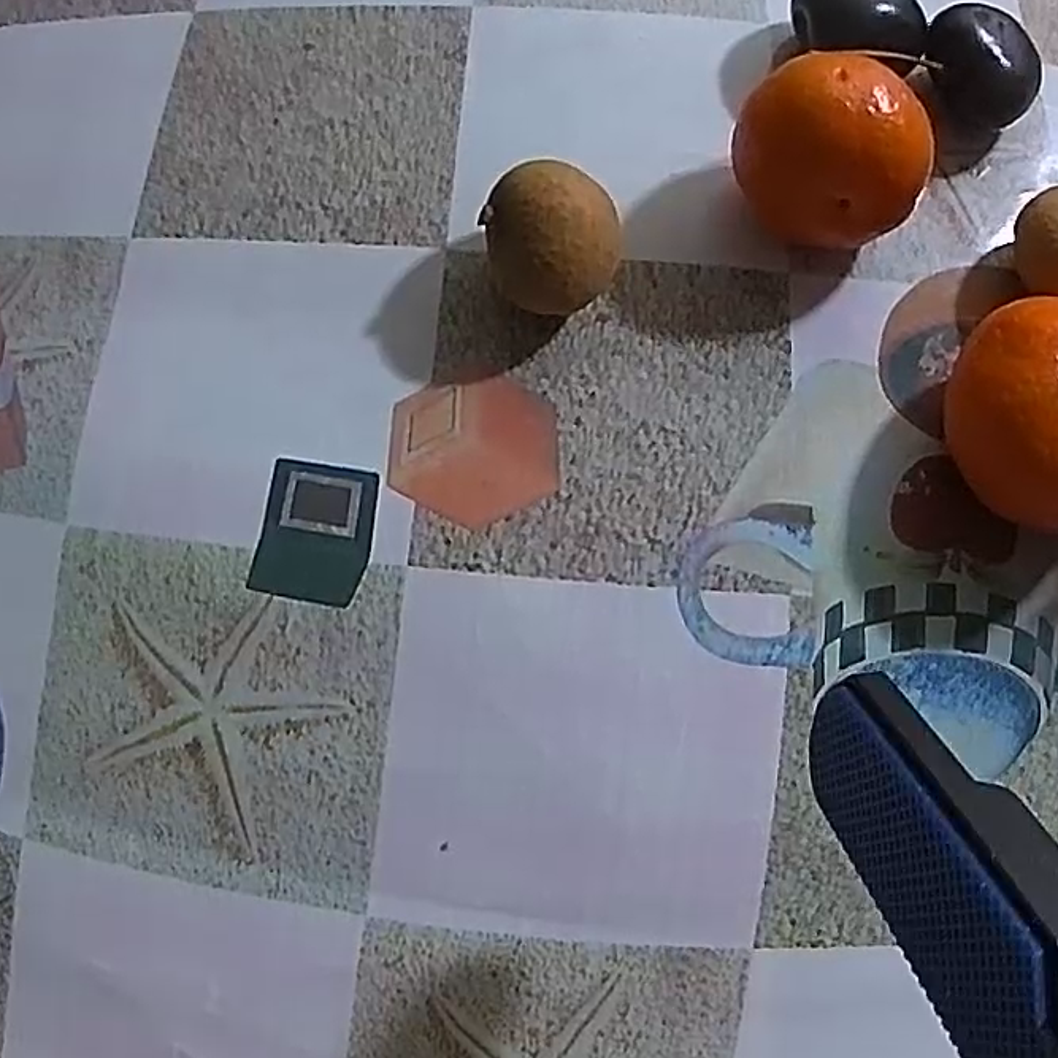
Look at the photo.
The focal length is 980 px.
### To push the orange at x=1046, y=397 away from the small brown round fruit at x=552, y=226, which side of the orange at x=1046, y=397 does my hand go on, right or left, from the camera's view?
left

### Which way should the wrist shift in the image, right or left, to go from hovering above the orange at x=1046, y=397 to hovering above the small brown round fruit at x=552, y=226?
left

